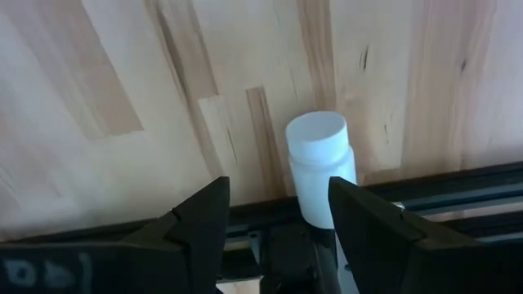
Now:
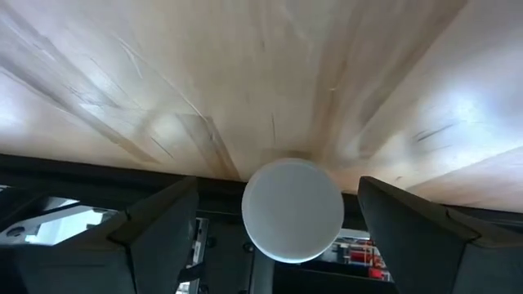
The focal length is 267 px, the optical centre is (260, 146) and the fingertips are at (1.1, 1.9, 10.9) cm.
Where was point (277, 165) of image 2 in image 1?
[297, 119]
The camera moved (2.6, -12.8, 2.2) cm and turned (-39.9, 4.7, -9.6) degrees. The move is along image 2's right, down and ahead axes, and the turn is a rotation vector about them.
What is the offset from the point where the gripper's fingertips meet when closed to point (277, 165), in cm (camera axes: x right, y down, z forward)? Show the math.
In image 1: (297, 119)
Lens distortion: small
Corrected for the turn = (297, 119) rotated by (39.9, -4.7, 9.6) degrees = (310, -115)
Parallax in y = -115 - 165 = -280 px
Pixels from centre = -115 - 146 = -261 px
Depth = (focal length * move down - pixels from centre * move ahead) / parallax = (267 * (-12.8) - (-261) * 2.2) / (-280) = (-3417.6 - (-574.2)) / (-280) = -2843.4 / (-280) = 10.2 cm
Right of the camera = (x - centre x) * depth / focal length = (277 - 260) * 10.2 / 267 = 0.6 cm
Down from the camera = (y - centre y) * depth / focal length = (165 - 146) * 10.2 / 267 = 0.7 cm
From the fingertips = (right, down, depth) - fingertips = (0.6, 0.7, 10.2) - (1.1, 1.9, 10.9) = (-0.5, -1.2, -0.7) cm
Between the fingers? maybe
